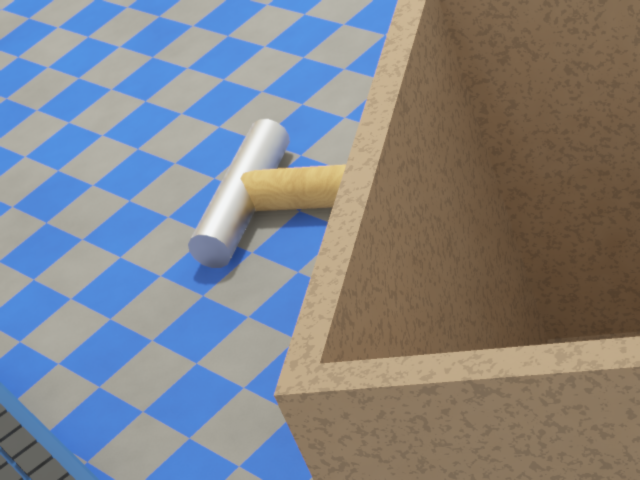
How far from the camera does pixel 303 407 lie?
537 mm

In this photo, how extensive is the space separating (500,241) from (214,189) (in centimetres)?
31.5

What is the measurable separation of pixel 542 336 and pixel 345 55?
1.159 feet

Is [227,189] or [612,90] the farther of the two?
[227,189]

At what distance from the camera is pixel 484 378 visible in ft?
1.68

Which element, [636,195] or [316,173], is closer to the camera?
[636,195]

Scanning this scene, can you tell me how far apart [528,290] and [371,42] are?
14.03 inches

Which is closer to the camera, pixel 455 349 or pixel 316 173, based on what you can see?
pixel 455 349

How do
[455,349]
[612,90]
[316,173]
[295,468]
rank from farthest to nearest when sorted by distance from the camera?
1. [316,173]
2. [295,468]
3. [612,90]
4. [455,349]

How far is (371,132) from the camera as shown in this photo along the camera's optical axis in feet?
2.08

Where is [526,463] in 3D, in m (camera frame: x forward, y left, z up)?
(0.532, -0.066, -0.072)

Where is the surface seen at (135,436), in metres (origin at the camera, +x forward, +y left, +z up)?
(0.886, 0.099, -0.105)

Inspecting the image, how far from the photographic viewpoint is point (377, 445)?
0.54 m

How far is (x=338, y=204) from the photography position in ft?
1.99

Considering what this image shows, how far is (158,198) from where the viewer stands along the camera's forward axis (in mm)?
1058

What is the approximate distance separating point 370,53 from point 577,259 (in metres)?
0.35

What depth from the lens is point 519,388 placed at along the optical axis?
0.51m

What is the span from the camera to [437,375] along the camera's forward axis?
51.8 centimetres

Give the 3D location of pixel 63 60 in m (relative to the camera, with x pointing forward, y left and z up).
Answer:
(1.245, 0.193, 0.135)

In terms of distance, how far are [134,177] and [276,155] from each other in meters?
0.11

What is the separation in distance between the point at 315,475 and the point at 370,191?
0.11m

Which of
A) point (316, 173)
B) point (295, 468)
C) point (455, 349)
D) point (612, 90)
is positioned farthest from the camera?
point (316, 173)

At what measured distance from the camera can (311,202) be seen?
3.216 ft
